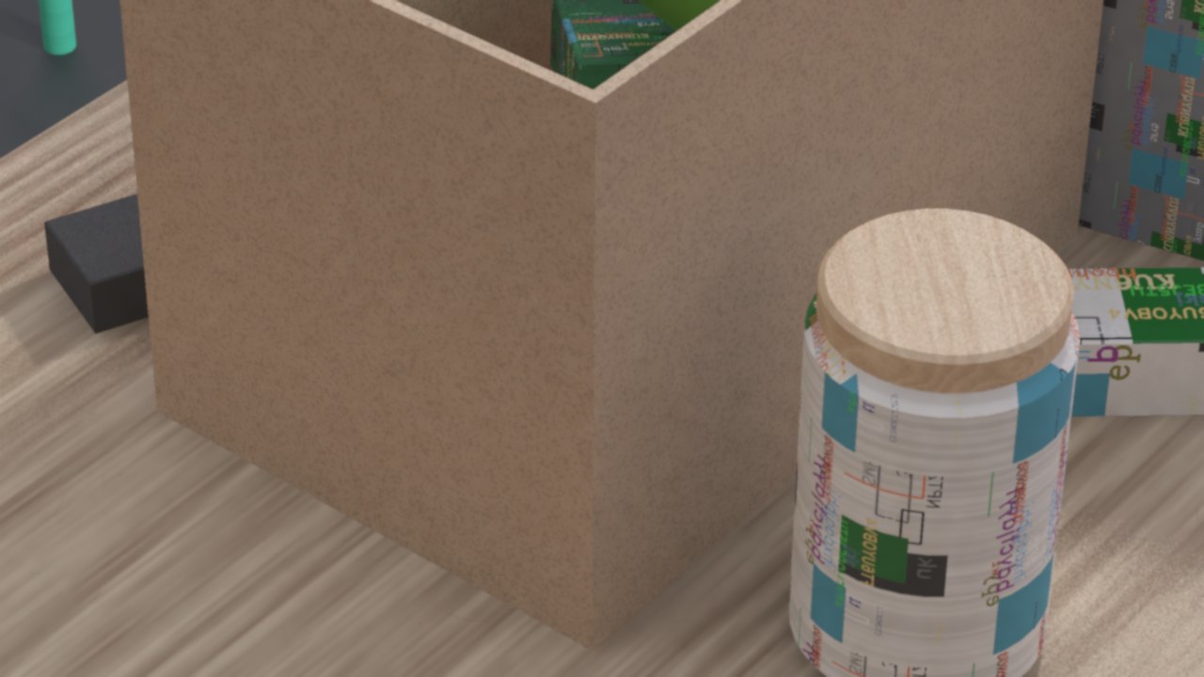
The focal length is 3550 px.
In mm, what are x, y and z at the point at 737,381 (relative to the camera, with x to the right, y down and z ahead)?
(45, 14, 1187)

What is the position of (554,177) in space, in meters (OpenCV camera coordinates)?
(-0.014, -0.049, 1.072)

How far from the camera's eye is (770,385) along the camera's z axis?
3.961ft

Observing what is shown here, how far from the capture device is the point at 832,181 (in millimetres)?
1184

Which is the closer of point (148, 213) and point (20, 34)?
point (148, 213)

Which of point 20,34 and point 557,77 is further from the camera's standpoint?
point 20,34

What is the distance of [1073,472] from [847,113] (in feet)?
0.554

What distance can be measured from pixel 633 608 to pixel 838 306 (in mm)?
158

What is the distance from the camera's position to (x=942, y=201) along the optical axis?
4.128 feet

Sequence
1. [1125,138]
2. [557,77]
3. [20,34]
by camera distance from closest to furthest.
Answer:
[557,77]
[1125,138]
[20,34]

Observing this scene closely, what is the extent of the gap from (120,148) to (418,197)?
12.50 inches

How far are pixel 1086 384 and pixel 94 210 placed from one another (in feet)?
1.231

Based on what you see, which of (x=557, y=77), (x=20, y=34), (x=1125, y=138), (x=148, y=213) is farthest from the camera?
(x=20, y=34)

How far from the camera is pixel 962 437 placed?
108.1 cm

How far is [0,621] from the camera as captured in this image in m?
1.188

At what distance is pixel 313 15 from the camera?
1107mm

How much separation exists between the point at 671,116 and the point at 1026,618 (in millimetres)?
206

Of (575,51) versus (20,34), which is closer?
(575,51)

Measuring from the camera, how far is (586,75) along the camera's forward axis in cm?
125.9

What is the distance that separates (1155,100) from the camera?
1.319 meters

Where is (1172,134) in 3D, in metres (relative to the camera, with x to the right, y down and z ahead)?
(0.213, -0.076, 1.325)

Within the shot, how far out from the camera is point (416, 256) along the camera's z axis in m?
1.135

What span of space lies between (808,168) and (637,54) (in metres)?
0.122
